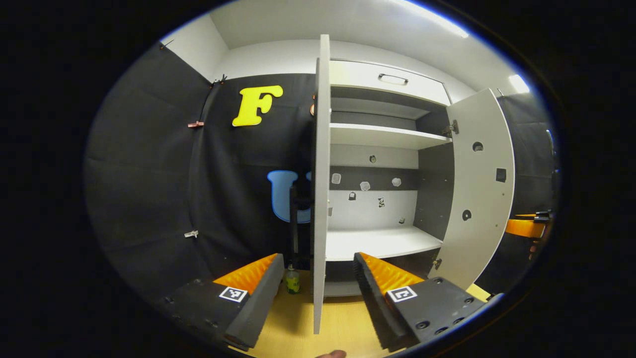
I'd like the distance from the camera to the spot at (382, 149).

28.3 inches

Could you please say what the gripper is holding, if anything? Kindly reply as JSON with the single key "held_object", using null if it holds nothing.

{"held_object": null}

Is the camera closer to pixel (253, 217) than to the small bottle at (292, 280)?

Nope

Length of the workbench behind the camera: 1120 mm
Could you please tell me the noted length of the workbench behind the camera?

1120 mm

nearer the camera? pixel (432, 270) or pixel (190, 134)

Pixel (432, 270)

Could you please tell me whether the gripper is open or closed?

It is open.

Need depth of pixel (223, 243) from the camera.

31.7 inches

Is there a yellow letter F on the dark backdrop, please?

Yes, there is.

